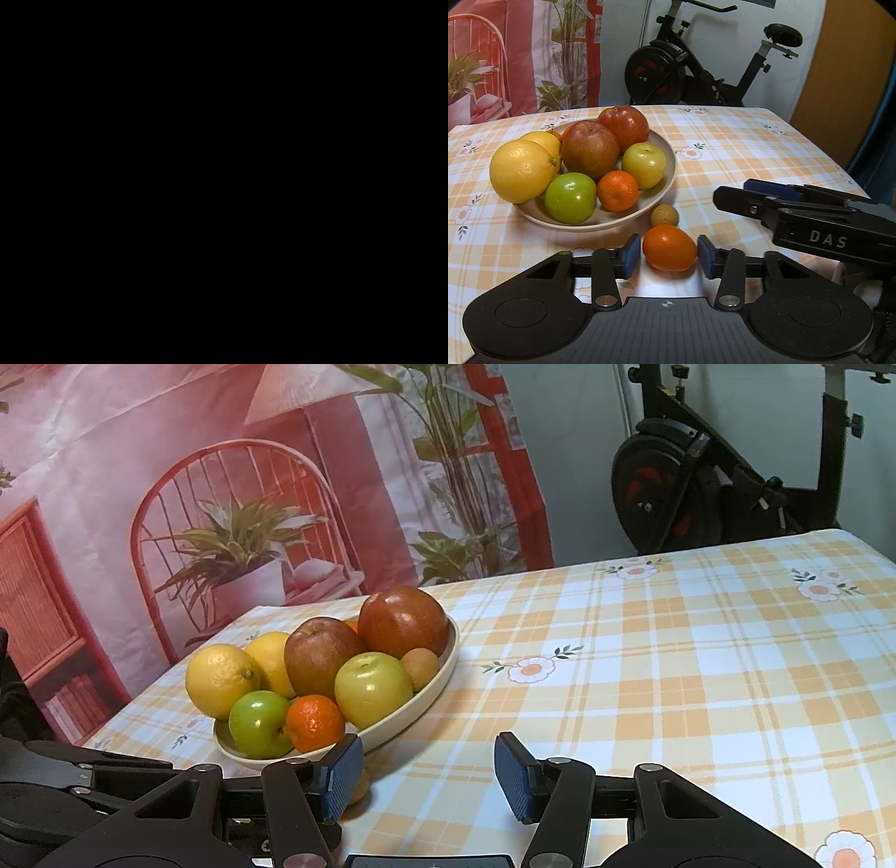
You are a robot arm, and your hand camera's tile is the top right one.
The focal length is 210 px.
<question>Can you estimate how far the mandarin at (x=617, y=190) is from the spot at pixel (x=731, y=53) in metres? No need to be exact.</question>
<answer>about 1.36 m</answer>
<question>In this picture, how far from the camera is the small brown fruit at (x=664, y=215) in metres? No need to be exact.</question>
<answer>about 0.18 m</answer>
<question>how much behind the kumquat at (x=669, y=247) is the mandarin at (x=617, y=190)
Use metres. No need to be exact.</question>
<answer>about 0.04 m</answer>
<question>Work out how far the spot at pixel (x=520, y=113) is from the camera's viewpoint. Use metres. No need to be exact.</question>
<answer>about 0.56 m</answer>
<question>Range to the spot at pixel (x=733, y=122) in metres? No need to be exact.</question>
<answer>about 0.40 m</answer>
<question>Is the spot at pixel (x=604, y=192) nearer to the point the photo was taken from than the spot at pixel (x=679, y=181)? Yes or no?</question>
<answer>yes</answer>
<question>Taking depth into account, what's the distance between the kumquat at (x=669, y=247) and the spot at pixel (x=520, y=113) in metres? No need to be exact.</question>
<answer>about 0.73 m</answer>
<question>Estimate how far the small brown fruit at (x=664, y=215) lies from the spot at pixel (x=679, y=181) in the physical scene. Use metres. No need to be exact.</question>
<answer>about 0.08 m</answer>
